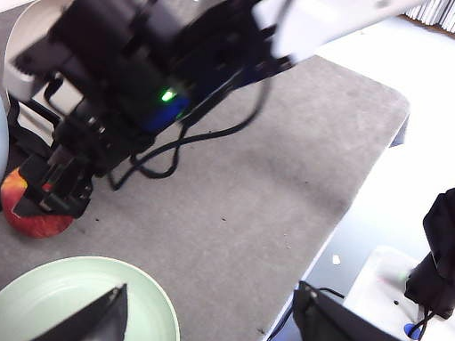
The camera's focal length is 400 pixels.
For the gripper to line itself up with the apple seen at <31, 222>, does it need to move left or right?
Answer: Left
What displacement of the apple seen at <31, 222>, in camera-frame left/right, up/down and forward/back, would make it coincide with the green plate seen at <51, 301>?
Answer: Right: 0.021m, down: 0.086m and forward: 0.001m
